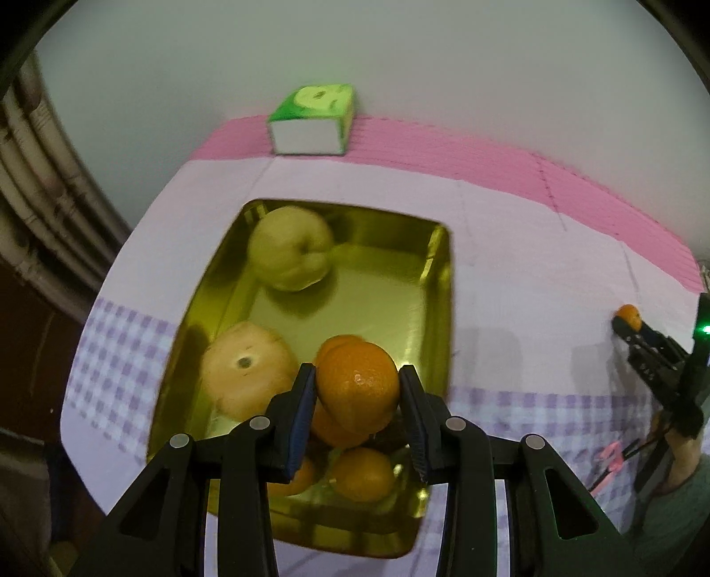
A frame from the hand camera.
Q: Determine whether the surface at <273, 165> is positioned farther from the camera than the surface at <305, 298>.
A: Yes.
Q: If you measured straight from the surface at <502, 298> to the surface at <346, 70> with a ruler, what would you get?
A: 0.381 m.
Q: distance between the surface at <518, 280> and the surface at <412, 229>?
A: 0.121 m.
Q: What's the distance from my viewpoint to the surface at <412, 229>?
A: 0.212 m.
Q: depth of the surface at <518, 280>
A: 0.233 m.
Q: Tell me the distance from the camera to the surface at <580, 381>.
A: 0.184 m.
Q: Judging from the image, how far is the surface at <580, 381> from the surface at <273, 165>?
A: 0.424 m.
